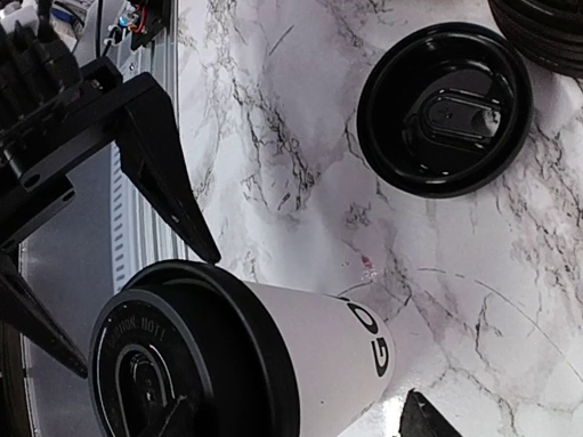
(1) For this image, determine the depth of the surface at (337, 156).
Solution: around 23cm
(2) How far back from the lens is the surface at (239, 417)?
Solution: around 9cm
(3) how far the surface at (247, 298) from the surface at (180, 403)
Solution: around 4cm
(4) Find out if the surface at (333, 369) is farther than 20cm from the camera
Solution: no
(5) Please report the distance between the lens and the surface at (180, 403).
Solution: around 9cm
